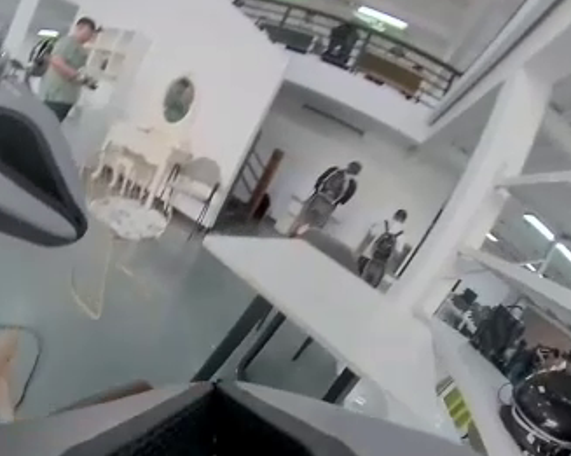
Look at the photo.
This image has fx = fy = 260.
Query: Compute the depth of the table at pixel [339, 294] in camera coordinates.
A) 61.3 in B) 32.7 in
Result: B
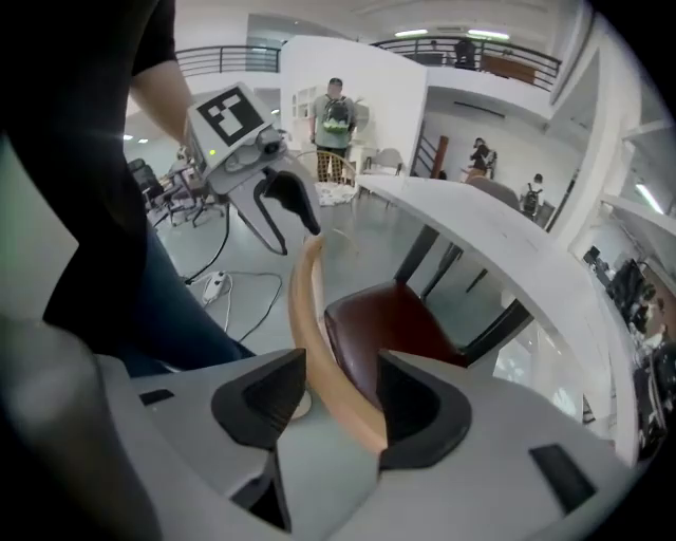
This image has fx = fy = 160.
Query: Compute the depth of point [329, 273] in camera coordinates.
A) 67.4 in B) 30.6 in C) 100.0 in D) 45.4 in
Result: D
